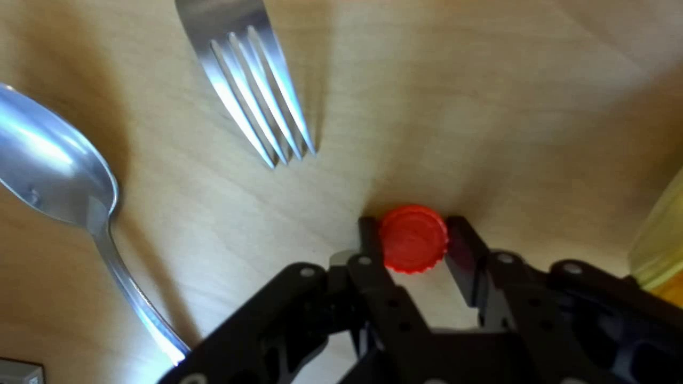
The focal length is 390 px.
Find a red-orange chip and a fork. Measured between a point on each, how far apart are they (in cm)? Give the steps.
Red-orange chip: pixel (413, 232), depth ≈ 16.7 cm
Fork: pixel (228, 28), depth ≈ 13.0 cm
Gap across the image ≈ 9.9 cm
Depth gap = 16.7 - 13.0 = 3.7 cm
Distance = √(gap across the image² + depth gap²) = √(9.9² + 3.7²) = 10.6 cm
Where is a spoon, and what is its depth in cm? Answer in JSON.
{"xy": [55, 172], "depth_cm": 15.6}
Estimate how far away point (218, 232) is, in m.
0.18
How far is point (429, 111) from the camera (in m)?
0.15
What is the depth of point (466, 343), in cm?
9.2
